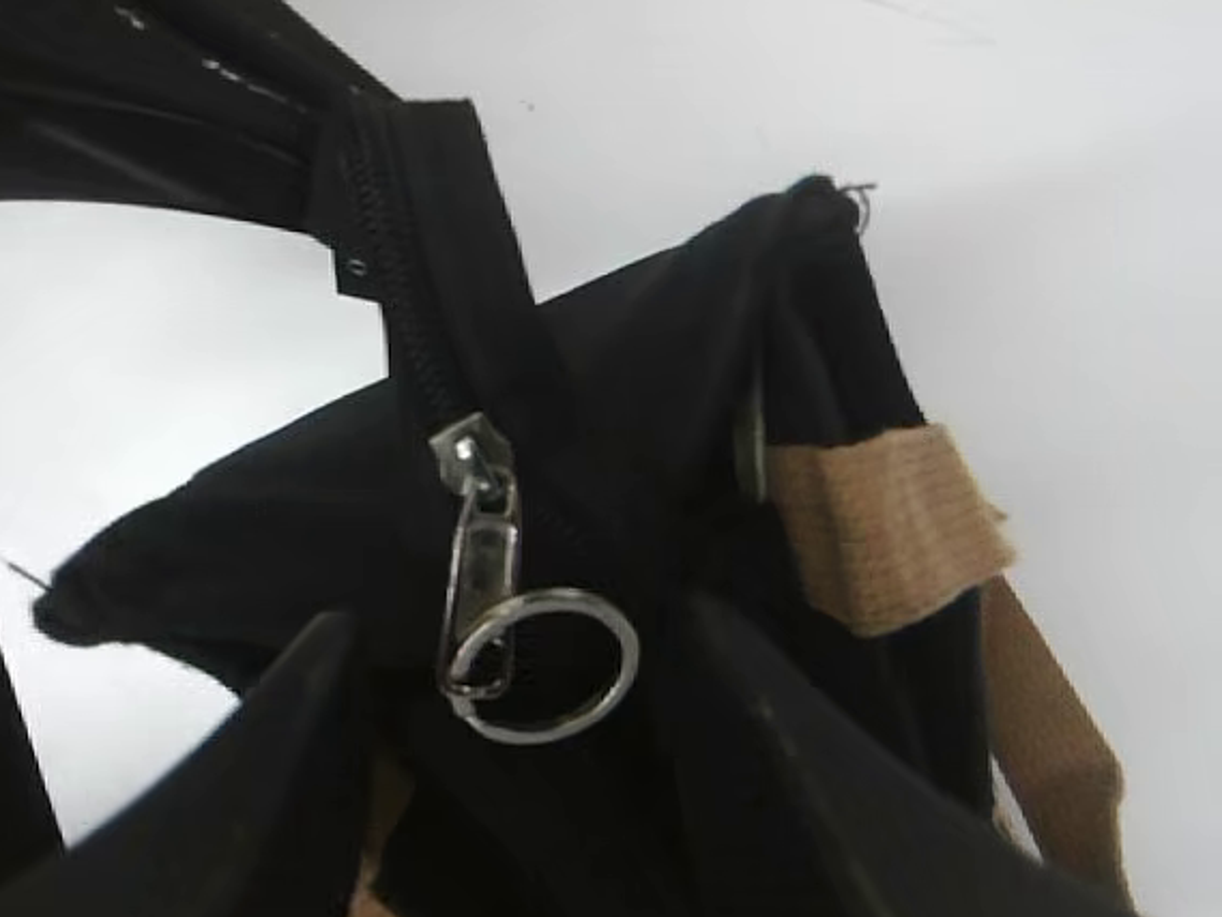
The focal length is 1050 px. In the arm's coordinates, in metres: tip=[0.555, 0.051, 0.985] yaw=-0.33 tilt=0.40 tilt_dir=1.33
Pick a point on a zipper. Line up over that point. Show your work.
Zipper: pixel (492, 591)
Spot straight below the gripper: (533, 656)
Error right in the image: about -0.005 m
Error up in the image: about 0.010 m
Image right, in the arm's axes = (cos(yaw), sin(yaw)) = (cos(-0.33), sin(-0.33)) = (0.946, -0.324)
Image up, in the arm's axes = (-sin(yaw), cos(yaw)) = (0.324, 0.946)
Move = error right * image right + error up * image up = -0.005 * (0.946, -0.324) + 0.010 * (0.324, 0.946) = (-0.001, 0.011) m
New position = tip + move = (0.555, 0.051) + (-0.001, 0.011) = (0.554, 0.062) m
Length of the move = sqrt((-0.001)^2 + 0.011^2) = 0.011 m
Lined up already (within 0.02 m)? 0.011 < 0.02, so yes
